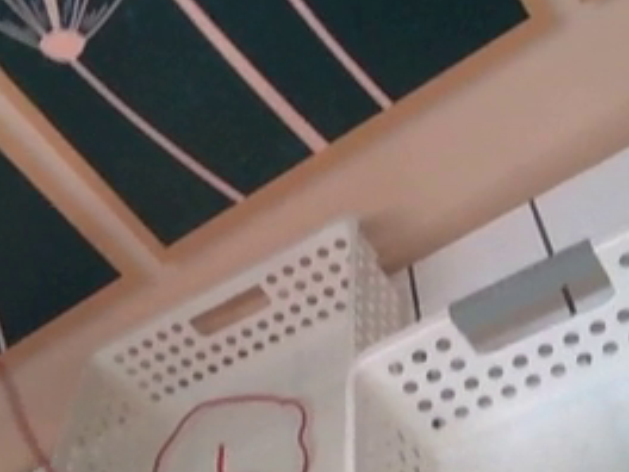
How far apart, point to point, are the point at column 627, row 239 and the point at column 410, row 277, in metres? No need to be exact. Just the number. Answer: 0.25
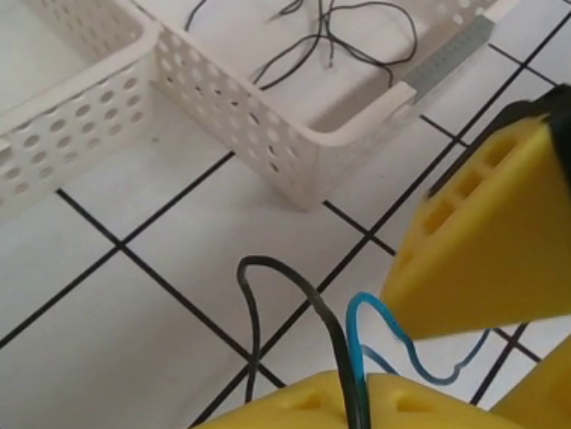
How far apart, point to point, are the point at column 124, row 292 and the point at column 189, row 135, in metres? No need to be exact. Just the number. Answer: 0.11
